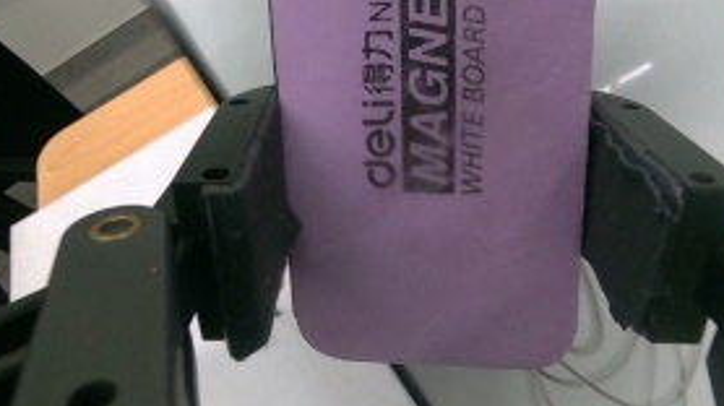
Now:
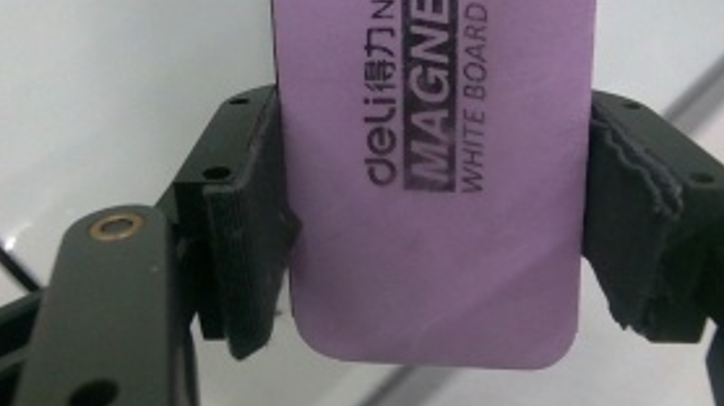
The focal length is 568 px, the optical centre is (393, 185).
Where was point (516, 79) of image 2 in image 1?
moved
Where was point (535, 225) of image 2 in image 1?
moved
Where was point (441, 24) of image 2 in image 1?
moved
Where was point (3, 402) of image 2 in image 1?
on the gripper
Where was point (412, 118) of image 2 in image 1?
moved
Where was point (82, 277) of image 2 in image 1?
on the gripper
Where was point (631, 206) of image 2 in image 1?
on the gripper
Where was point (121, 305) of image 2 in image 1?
on the gripper
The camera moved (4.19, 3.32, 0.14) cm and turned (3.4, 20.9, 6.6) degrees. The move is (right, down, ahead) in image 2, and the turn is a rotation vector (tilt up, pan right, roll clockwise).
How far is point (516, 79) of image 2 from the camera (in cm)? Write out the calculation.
In image 1: it moved, so can't triangulate
Estimated depth ≈ 9.6 cm
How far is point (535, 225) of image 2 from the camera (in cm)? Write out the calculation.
In image 1: it moved, so can't triangulate
Estimated depth ≈ 10.1 cm
